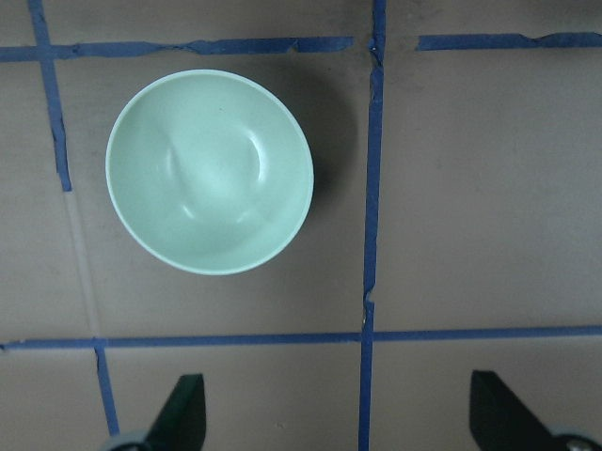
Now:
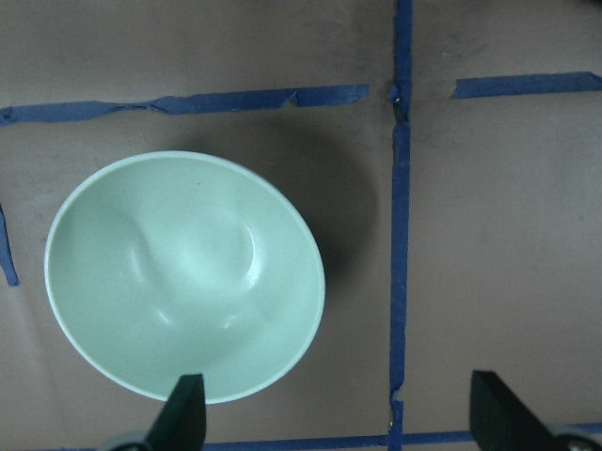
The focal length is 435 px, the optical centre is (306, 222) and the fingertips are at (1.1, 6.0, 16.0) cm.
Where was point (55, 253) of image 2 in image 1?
[114, 151]
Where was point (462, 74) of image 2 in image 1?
[423, 32]
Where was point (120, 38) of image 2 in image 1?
out of view
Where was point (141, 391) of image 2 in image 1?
[171, 262]
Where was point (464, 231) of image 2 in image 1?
[423, 158]
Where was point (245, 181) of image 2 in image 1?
[257, 100]
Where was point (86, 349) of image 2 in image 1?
[134, 230]
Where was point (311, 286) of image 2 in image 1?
[302, 190]
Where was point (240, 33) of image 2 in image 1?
out of view
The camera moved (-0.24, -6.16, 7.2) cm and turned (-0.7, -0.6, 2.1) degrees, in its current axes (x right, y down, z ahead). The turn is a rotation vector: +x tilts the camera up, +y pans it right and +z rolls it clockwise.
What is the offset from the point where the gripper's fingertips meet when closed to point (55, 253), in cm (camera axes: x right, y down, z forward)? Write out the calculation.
Same point in image 1: (114, 151)
Lens distortion: small
Corrected for the turn = (114, 151) rotated by (0.7, 0.6, -2.1) degrees = (116, 153)
Parallax in y = 153 − 253 = -100 px
Pixels from centre = 153 − 222 = -69 px
Depth = (focal length × move down − pixels from centre × move ahead) / parallax = (435 × (-6.16) − (-69) × 7.2) / (-100) = (-2679.6 − (-496.8)) / (-100) = -2182.8 / (-100) = 21.8 cm
Right of the camera = (x − centre x) × depth / focal length = (55 − 306) × 21.8 / 435 = -12.6 cm
Down from the camera = (y − centre y) × depth / focal length = (253 − 222) × 21.8 / 435 = 1.6 cm
Offset = (right, down, depth) − fingertips = (-12.6, 1.6, 21.8) − (1.1, 6.0, 16.0) = (-13.7, -4.4, 5.8) cm
Between the fingers? no
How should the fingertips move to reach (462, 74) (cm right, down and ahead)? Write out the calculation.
Same point in image 1: (423, 32)
Lens distortion: small
Corrected for the turn = (423, 32) rotated by (0.7, 0.6, -2.1) degrees = (421, 21)
Parallax in y = 21 − 74 = -53 px
Pixels from centre = 21 − 222 = -201 px
Depth = (focal length × move down − pixels from centre × move ahead) / parallax = (435 × (-6.16) − (-201) × 7.2) / (-53) = (-2679.6 − (-1447.2)) / (-53) = -1232.4 / (-53) = 23.3 cm
Right of the camera = (x − centre x) × depth / focal length = (462 − 306) × 23.3 / 435 = 8.4 cm
Down from the camera = (y − centre y) × depth / focal length = (74 − 222) × 23.3 / 435 = -7.9 cm
Offset = (right, down, depth) − fingertips = (8.4, -7.9, 23.3) − (1.1, 6.0, 16.0) = (7.3, -13.9, 7.3) cm
Between the fingers? no
